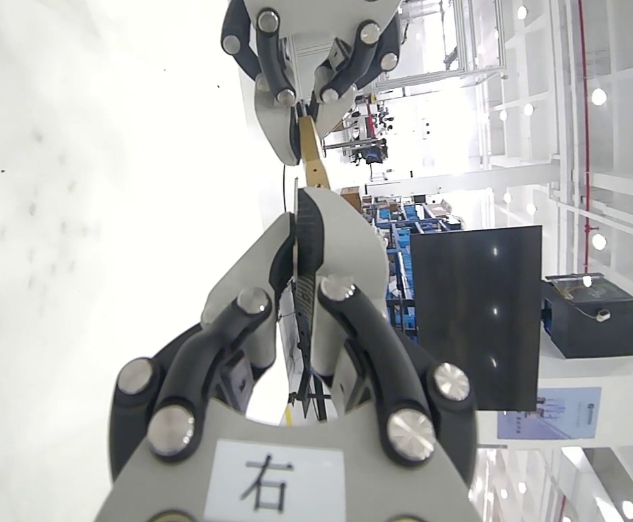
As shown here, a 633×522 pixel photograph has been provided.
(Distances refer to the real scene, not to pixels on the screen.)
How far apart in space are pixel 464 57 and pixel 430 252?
185.6cm

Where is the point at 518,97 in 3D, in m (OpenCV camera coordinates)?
(4.226, -3.363, 6.477)

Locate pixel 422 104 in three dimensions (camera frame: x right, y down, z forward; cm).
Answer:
(242.5, -345.6, 691.3)

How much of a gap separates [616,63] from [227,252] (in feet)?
22.235

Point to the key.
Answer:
(295, 200)

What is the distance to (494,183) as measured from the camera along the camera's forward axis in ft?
21.599

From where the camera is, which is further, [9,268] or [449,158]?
[449,158]

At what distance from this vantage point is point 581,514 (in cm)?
619.0

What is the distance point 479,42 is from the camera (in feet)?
9.079

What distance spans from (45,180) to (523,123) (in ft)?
26.694

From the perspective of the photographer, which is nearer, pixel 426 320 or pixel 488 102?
pixel 426 320

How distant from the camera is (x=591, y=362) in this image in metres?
3.063

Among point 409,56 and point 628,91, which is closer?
point 409,56

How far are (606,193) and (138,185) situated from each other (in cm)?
726.1

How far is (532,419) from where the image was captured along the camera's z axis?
3.163 meters

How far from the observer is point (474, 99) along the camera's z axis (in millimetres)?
6731

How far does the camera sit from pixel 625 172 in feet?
16.013

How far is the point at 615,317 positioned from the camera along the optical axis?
2.968 m
